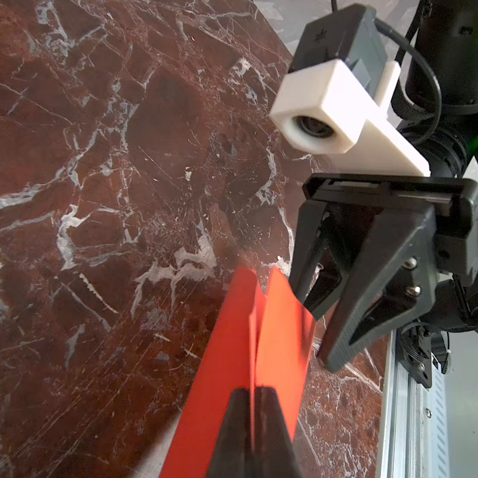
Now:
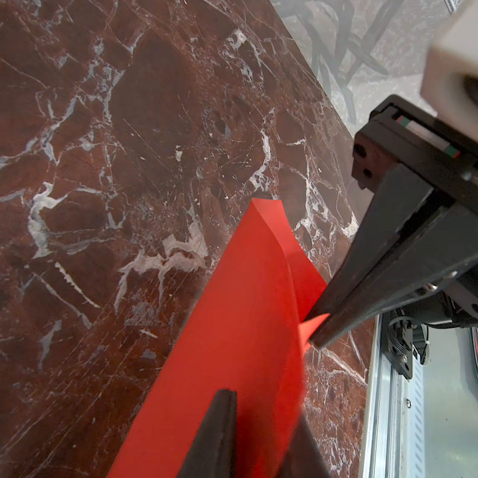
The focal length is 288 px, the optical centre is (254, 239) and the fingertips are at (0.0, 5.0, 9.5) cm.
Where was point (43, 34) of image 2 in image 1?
[69, 79]
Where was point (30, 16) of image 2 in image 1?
[59, 65]
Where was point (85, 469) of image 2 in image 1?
[106, 458]
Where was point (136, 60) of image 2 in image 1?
[149, 94]
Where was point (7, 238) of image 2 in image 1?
[39, 253]
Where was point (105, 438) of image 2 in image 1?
[123, 431]
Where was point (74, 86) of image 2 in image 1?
[95, 121]
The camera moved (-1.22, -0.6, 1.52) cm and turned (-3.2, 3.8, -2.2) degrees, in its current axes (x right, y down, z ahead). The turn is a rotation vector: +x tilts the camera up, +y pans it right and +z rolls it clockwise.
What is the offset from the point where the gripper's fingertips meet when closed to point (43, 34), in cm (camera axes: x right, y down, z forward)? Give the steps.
Same point in image 1: (69, 79)
Lens distortion: small
Without the rotation = (69, 79) rotated by (3.2, -3.8, 2.2) degrees = (41, 41)
Parallax in y = 41 - 34 = 7 px, too small to triangulate
Depth ≈ 19.2 cm
Right of the camera ≈ -14.1 cm
Down from the camera ≈ -12.8 cm
Offset = (right, down, depth) - fingertips = (-14.1, -12.8, 19.2) - (0.0, 5.0, 9.5) = (-14.1, -17.8, 9.7) cm
Between the fingers? no
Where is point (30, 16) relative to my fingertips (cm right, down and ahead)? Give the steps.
Same point in image 1: (59, 65)
Lens distortion: small
Without the rotation = (59, 65) rotated by (3.2, -3.8, 2.2) degrees = (29, 24)
Parallax in y = 24 - 16 = 8 px, too small to triangulate
Depth ≈ 19.1 cm
Right of the camera ≈ -14.9 cm
Down from the camera ≈ -13.9 cm
Offset = (right, down, depth) - fingertips = (-14.9, -13.9, 19.1) - (0.0, 5.0, 9.5) = (-14.9, -18.9, 9.6) cm
Between the fingers? no
